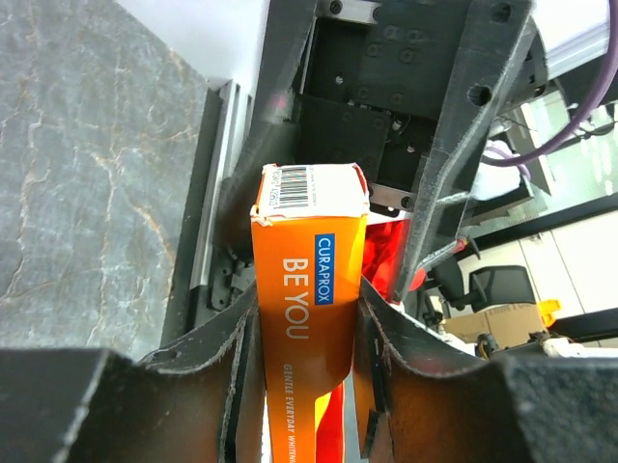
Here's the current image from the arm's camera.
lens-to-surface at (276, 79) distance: 14.1 cm
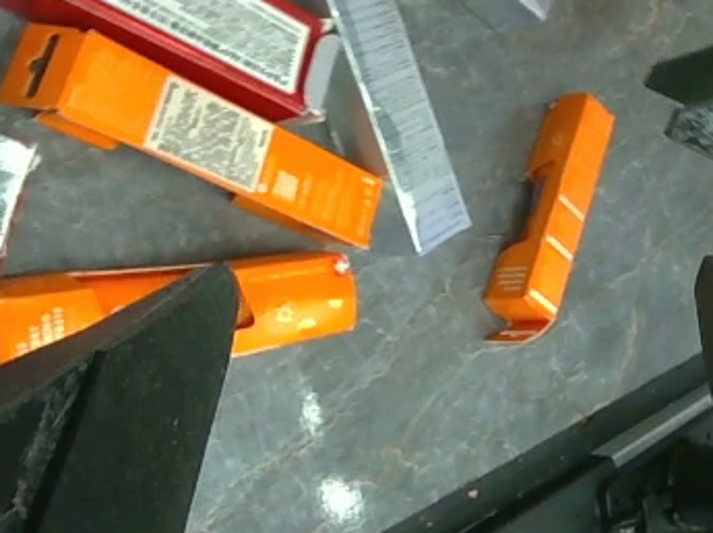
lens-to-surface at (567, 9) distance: 57.5 cm
